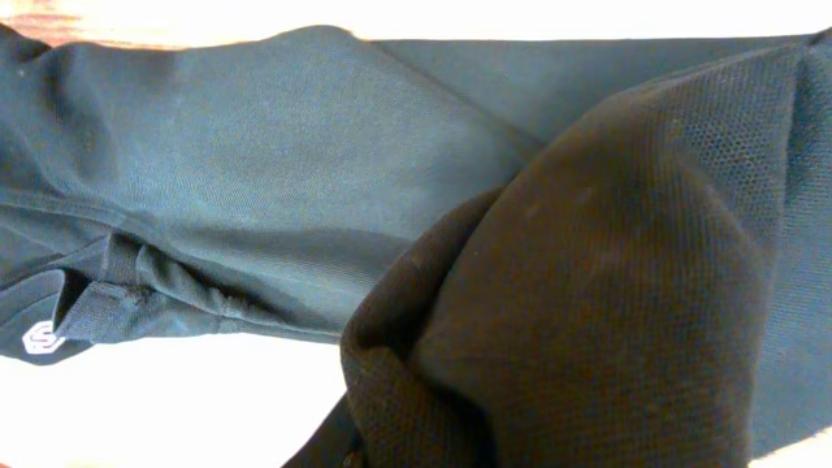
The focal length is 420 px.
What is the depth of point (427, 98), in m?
0.15
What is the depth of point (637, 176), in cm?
8.7
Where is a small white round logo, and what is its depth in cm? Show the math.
Location: (42, 342)
Edges: (31, 326), (51, 353)
Apparent size = √((51 - 31)² + (353 - 326)²) = 34 px
Real size ≈ 1.9 cm
Depth = focal length × real size / apparent size = 420 × 1.9 / 34 = 23.5 cm
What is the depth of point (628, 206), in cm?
8.4
